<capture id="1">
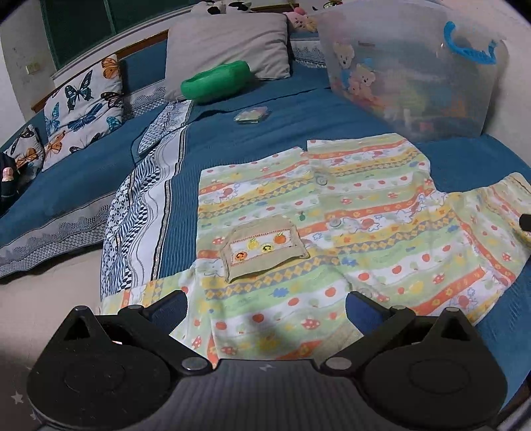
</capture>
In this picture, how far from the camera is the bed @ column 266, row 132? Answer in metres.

0.44 metres

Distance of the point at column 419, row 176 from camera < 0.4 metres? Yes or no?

yes

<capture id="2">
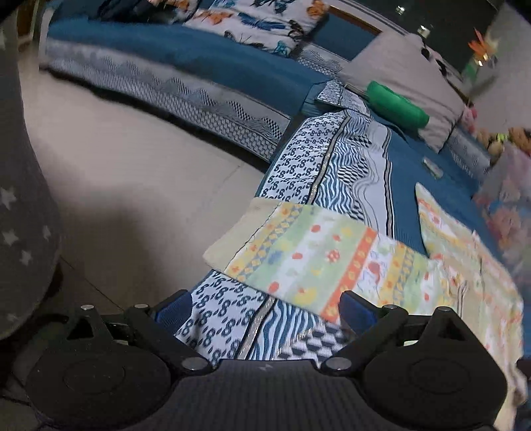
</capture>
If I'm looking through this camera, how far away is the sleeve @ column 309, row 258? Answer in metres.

0.20 metres

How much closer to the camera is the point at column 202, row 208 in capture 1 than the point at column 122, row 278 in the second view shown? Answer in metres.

0.14 metres

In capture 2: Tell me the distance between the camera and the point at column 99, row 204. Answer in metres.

0.54 metres

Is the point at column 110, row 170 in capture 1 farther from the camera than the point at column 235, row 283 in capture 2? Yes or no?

yes

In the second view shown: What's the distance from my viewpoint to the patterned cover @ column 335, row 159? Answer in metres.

0.33 metres

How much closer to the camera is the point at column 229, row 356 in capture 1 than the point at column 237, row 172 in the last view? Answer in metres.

0.61 metres

